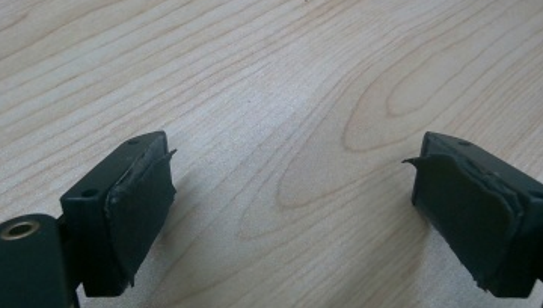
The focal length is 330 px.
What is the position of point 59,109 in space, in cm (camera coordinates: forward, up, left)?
(11.6, 1.6, 7.6)

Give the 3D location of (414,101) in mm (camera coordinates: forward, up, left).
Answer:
(119, 19, -52)

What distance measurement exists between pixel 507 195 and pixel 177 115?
0.318ft

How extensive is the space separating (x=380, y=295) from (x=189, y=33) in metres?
0.116

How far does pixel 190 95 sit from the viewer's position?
11.9 cm

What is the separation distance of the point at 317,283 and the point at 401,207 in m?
0.035

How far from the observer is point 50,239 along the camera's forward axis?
5.8 centimetres

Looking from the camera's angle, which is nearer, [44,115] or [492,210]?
[492,210]

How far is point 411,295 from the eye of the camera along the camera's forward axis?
0.298 feet

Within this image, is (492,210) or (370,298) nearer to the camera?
(492,210)

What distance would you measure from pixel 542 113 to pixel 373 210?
0.075 m

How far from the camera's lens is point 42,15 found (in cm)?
13.6

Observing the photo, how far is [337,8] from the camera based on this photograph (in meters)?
0.139

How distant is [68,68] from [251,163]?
0.081 meters

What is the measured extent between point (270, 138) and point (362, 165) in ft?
0.104

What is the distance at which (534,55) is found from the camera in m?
0.129

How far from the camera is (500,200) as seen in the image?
0.206 feet

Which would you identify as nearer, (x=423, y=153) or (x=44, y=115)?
(x=423, y=153)

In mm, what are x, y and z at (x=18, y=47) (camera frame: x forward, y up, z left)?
(128, 42, 100)

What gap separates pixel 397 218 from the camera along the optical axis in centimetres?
10.0

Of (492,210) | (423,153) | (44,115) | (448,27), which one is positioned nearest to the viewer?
(492,210)

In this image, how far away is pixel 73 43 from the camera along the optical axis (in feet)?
0.425

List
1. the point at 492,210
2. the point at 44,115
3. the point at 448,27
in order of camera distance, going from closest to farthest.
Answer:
the point at 492,210 → the point at 44,115 → the point at 448,27
